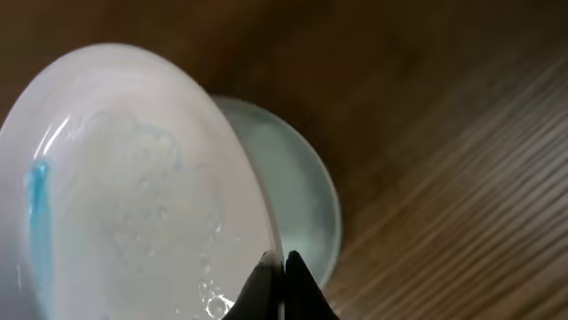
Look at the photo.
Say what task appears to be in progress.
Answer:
It looks like a gripper is handling or moving dishes at a wooden table, possibly while washing or stacking them.
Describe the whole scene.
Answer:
A glossy, whitish dish with wet-looking spots and a bright blue streak fills the left side of the view, close to the camera. Behind it, a pale greenish-blue round dish is partly hidden on a dark brown wooden surface. Black gripper tips show at the bottom edge, and the picture is rather blurry.
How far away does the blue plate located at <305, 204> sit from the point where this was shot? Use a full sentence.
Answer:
The range from the camera to the blue plate located at <305, 204> is 22.7 centimeters.
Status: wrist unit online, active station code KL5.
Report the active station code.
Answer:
The active station code is KL5.
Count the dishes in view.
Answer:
There are two dishes in view.
